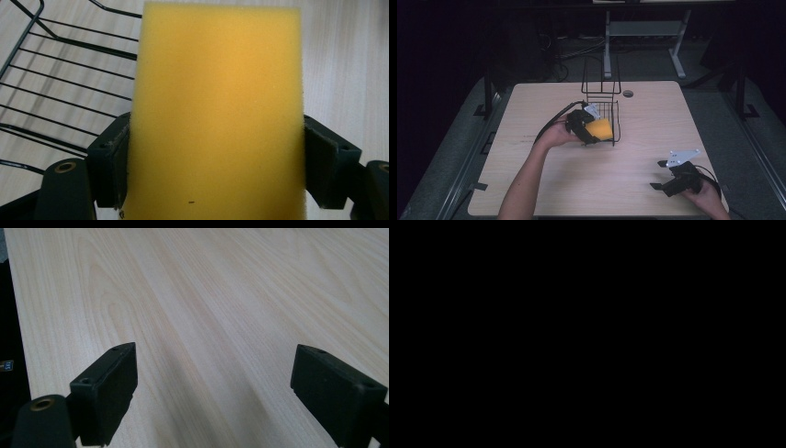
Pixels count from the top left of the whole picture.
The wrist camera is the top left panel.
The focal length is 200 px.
Which one is closer up, the sponge at (216,113) or the surface at (57,64)? Use a full sentence. Measured from the camera, the closer of the sponge at (216,113) and the surface at (57,64) is the sponge at (216,113).
Please compute the straight-line distance between the surface at (55,115) and the sponge at (216,113). (Unit: inches) Use a full sentence. As the crow flies, the surface at (55,115) to the sponge at (216,113) is 7.6 inches.
How far into the scene is the surface at (147,185), counting from the camera (inches)? Use a full sentence. Looking through the camera, the surface at (147,185) is about 2.9 inches away.
The surface at (218,156) is how far from the surface at (40,203) (inches)? Use a full sentence. The straight-line distance between the surface at (40,203) and the surface at (218,156) is 2.1 inches.
i need the depth for the surface at (40,203)
(Unit: inches) Use a full sentence. By my estimate, the surface at (40,203) is 1.9 inches from the camera.
What's the range from the camera to the surface at (245,24) (inches)? Use a full sentence. The surface at (245,24) has a depth from the camera of 3.2 inches.
